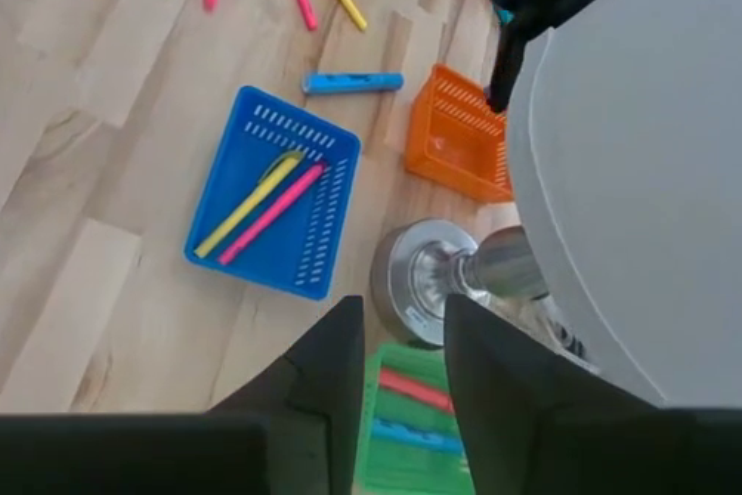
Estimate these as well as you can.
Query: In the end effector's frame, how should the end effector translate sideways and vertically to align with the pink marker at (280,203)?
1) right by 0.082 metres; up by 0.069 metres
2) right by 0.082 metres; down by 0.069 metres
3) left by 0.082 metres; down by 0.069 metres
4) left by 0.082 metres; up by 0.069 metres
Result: 3
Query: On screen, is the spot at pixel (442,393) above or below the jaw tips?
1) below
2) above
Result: 1
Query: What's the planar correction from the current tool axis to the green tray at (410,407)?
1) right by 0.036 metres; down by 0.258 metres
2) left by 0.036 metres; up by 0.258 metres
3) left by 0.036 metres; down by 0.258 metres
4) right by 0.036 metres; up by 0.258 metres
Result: 1
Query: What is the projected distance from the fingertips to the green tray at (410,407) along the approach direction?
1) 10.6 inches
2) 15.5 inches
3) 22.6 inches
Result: 1
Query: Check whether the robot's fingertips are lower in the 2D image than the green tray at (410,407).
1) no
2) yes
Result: 1
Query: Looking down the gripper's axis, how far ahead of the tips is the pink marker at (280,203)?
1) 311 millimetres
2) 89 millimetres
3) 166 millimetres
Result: 1
